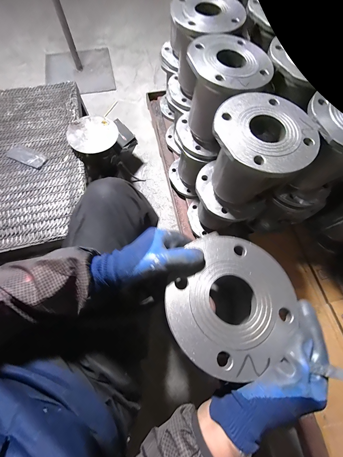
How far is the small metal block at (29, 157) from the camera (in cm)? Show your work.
Edges: (10, 149), (44, 164)
Physical size ≈ 12.8 cm
Apparent size = √((44 - 10)² + (164 - 149)²) = 37 px
Focal length ≈ 200 px
Depth = focal length · physical size / apparent size = 200 · 12.8 / 37 = 69.2 cm
